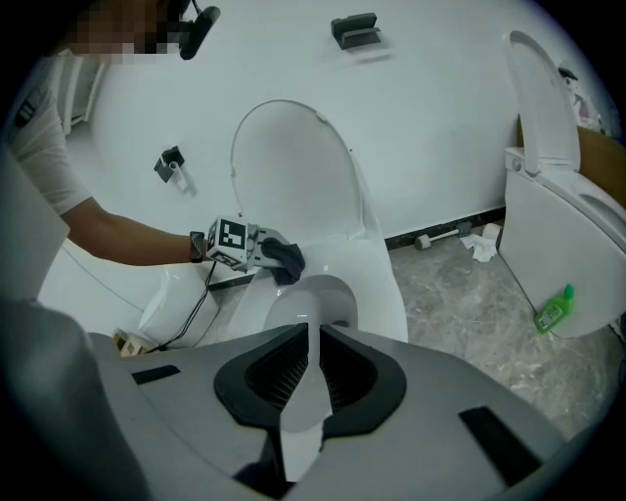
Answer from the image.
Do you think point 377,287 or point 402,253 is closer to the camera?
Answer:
point 377,287
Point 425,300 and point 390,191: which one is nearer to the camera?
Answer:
point 425,300
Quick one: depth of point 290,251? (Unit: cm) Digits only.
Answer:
32.8
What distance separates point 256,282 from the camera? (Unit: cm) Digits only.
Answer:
39.9
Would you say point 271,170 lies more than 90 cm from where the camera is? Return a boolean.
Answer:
false
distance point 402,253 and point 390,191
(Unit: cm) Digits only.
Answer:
35.3
